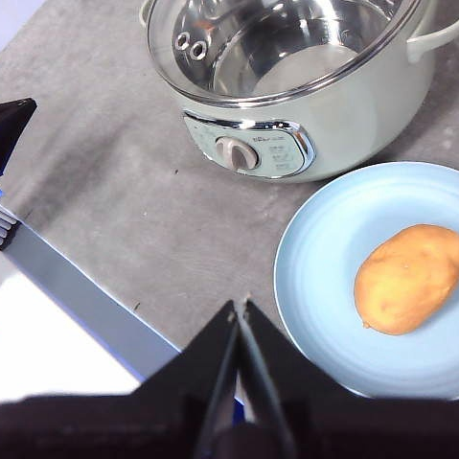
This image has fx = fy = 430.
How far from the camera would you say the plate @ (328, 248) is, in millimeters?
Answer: 392 millimeters.
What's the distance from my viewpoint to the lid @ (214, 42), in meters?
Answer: 0.452 meters.
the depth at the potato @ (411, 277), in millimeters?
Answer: 303 millimeters.
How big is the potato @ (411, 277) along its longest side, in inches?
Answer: 3.7 inches.
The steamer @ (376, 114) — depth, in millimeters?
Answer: 347 millimeters.
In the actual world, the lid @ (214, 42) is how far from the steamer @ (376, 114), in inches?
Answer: 7.9 inches.
